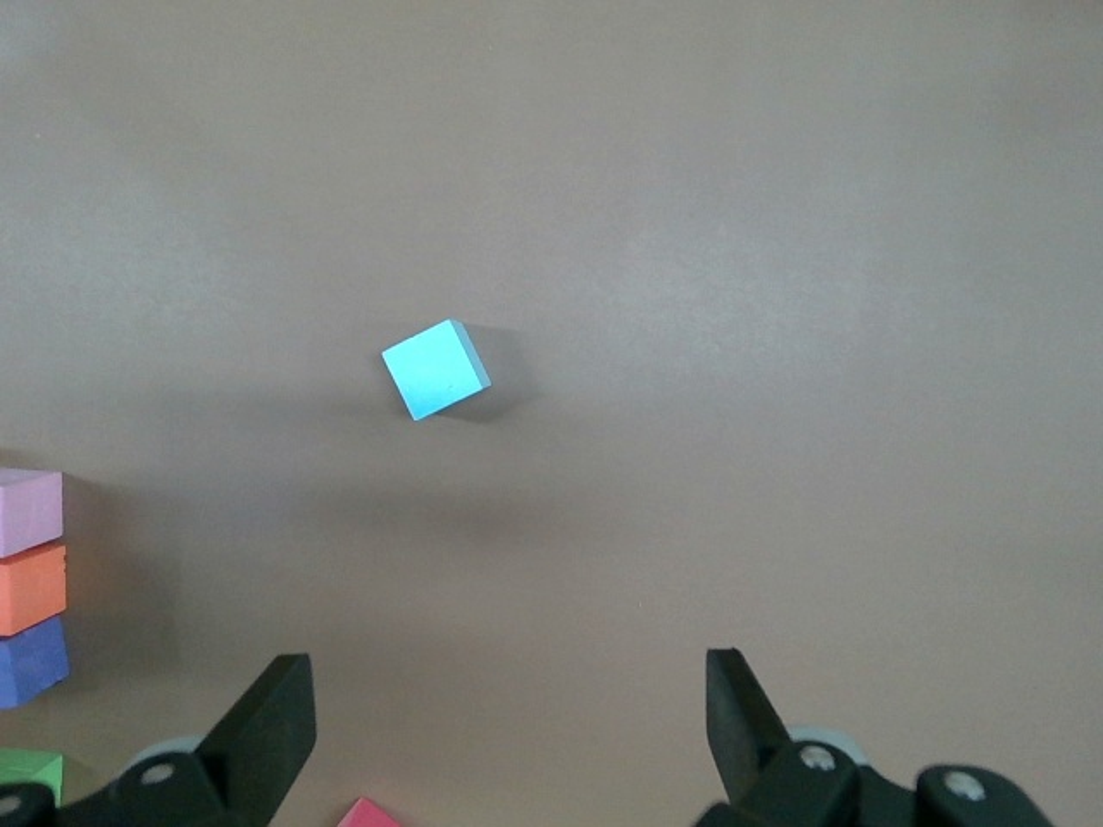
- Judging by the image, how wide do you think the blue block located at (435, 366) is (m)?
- 0.064 m
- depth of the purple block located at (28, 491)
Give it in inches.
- 22.2 in
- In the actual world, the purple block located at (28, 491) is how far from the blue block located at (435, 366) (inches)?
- 14.8 in
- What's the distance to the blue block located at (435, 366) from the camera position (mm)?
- 507 mm
